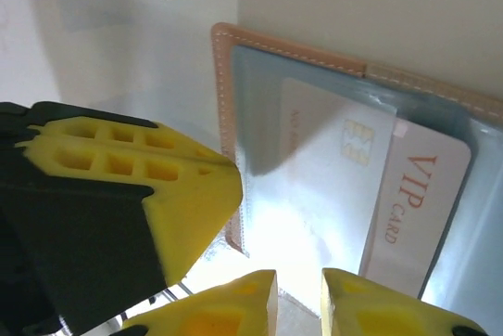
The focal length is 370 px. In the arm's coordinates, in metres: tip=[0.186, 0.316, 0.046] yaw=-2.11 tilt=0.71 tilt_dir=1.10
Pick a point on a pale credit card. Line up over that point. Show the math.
Pale credit card: pixel (427, 163)
Going straight down, the gripper lands at: (363, 228)
Error right in the picture ≈ 0.016 m
Error up in the picture ≈ 0.030 m
Picture right, in the arm's axes = (cos(yaw), sin(yaw)) = (cos(-2.11), sin(-2.11)) = (-0.513, -0.858)
Picture up, in the arm's axes = (-sin(yaw), cos(yaw)) = (0.858, -0.513)
Move = error right · picture right + error up · picture up = 0.016 · (-0.513, -0.858) + 0.030 · (0.858, -0.513) = (0.018, -0.029) m
Target = tip + move = (0.186, 0.316) + (0.018, -0.029) = (0.204, 0.287) m
Distance to move = √(0.018² + (-0.029)²) = 0.034 m
Lined up already (within 0.02 m)? 0.034 ≥ 0.02, so no
